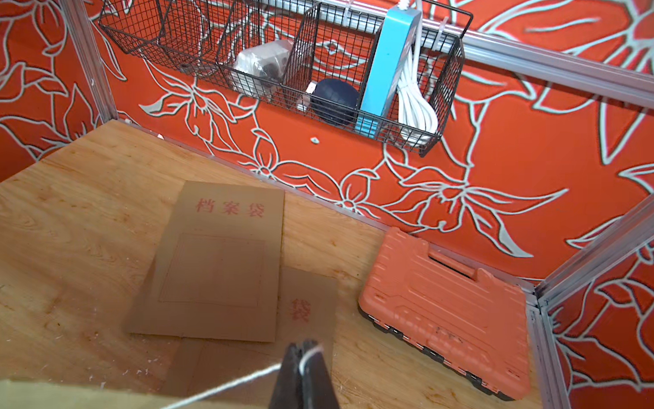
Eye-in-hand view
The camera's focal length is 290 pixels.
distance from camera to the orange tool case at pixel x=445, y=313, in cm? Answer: 51.4 cm
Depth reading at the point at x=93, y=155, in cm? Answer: 66.6 cm
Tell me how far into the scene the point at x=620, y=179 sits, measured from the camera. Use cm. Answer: 51.4 cm
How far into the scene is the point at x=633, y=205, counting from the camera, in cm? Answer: 53.3 cm
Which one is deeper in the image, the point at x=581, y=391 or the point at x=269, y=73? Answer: the point at x=581, y=391
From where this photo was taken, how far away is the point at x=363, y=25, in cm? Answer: 44.8 cm
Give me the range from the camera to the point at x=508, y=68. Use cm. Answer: 44.3 cm
